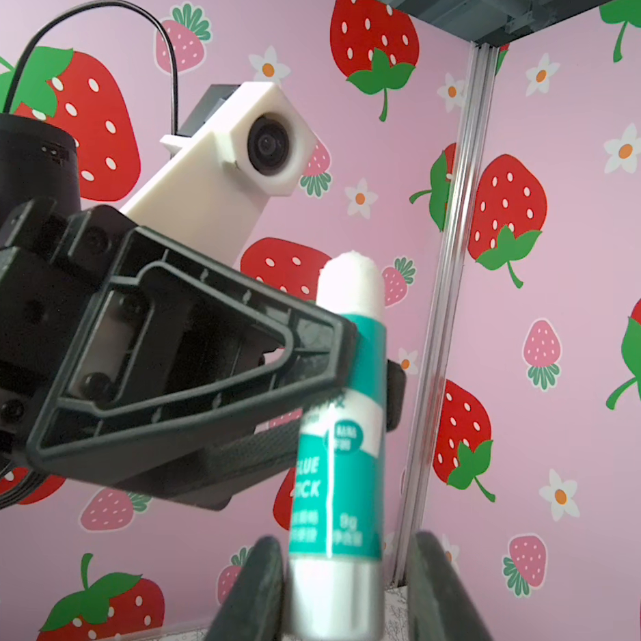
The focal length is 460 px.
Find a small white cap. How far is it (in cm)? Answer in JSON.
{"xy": [334, 590], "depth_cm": 8.7}
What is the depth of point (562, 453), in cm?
65.6
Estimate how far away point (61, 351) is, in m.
0.139
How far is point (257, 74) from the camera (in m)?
0.696
